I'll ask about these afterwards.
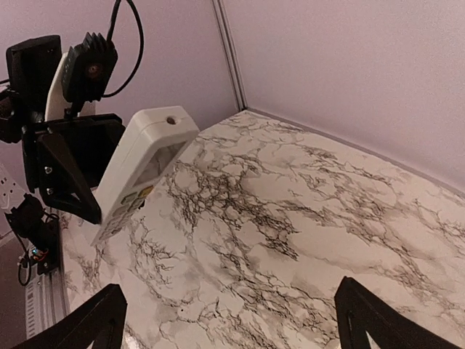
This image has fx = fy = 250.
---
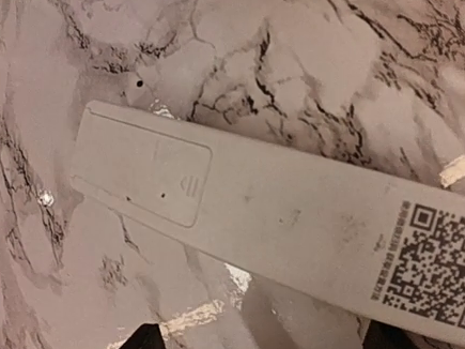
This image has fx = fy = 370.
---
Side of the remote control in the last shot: right.
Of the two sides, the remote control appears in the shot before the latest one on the left.
